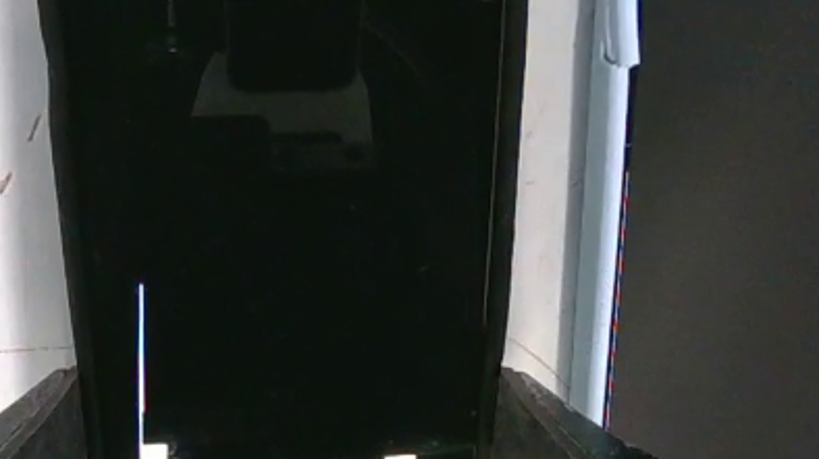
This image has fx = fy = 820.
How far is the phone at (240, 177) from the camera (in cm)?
13.5
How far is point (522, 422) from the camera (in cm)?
12.3
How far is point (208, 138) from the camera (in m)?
0.132
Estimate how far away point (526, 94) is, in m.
0.142
